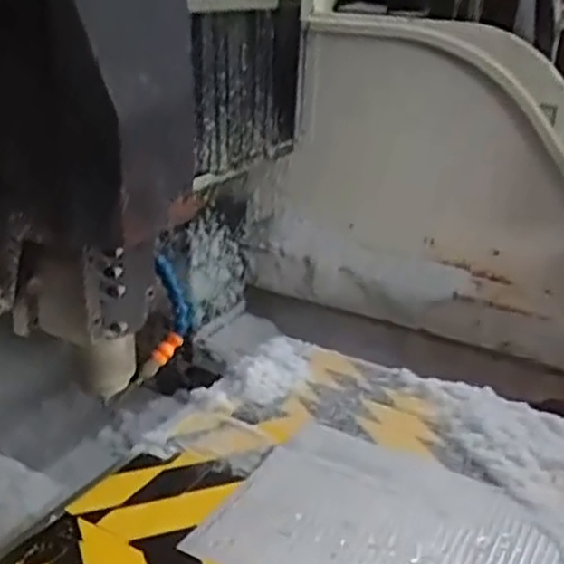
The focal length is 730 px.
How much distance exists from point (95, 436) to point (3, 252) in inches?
23.54

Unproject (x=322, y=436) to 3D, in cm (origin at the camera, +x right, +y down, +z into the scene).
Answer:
(4.5, 17.3, 80.7)

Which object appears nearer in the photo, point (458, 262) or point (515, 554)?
point (515, 554)

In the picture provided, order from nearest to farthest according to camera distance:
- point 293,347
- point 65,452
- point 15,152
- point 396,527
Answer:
1. point 15,152
2. point 396,527
3. point 293,347
4. point 65,452

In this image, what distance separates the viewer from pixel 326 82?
1201mm

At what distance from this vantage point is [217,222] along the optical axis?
1.115 m

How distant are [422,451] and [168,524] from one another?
289 mm

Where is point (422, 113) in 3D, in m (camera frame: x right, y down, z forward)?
(0.221, -0.265, 1.189)

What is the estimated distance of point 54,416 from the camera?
1.104m

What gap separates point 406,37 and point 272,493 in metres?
0.687

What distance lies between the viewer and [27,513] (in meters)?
0.734

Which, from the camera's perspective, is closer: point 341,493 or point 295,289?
point 341,493

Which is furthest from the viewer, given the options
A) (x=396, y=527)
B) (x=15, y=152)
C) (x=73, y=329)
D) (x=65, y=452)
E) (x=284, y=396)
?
(x=65, y=452)

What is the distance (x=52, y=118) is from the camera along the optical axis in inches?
20.59

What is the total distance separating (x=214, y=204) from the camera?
110.4 cm

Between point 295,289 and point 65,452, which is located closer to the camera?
point 65,452

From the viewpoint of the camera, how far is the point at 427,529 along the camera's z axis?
0.676 m

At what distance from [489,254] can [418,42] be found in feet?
1.059

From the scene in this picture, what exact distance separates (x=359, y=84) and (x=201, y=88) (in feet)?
1.065

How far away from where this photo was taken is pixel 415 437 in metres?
0.805

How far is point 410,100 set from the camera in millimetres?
1170

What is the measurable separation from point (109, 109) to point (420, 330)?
0.770 m

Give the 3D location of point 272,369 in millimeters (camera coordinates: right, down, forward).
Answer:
(-12, 109, 900)
